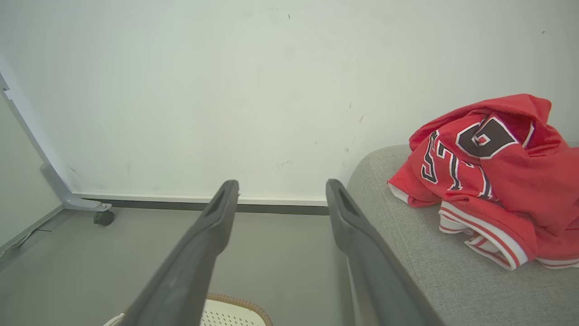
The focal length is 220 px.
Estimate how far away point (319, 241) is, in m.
0.690
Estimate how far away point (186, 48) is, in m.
0.553
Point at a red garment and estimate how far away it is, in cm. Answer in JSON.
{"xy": [491, 164], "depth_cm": 21.2}
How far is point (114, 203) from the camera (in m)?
0.869
